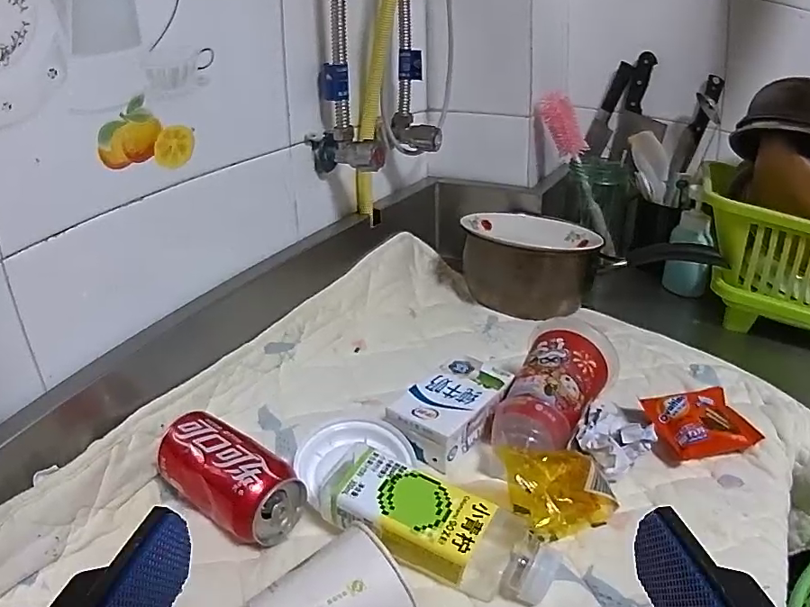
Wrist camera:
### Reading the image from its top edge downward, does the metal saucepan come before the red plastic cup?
yes

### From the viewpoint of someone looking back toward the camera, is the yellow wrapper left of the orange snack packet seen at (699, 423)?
no

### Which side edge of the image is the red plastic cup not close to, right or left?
left

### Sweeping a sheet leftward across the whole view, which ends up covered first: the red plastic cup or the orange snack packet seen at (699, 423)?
the orange snack packet

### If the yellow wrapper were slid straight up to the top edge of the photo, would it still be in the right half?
yes

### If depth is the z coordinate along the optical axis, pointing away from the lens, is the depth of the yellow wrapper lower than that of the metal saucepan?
yes

